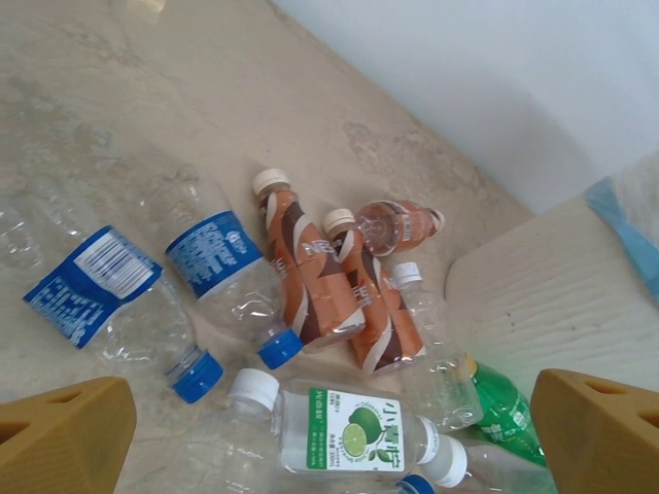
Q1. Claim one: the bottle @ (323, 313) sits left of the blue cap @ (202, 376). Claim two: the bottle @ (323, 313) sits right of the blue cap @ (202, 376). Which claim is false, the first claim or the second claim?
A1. The first claim.

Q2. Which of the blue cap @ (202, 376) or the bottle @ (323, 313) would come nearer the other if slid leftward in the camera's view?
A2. The bottle.

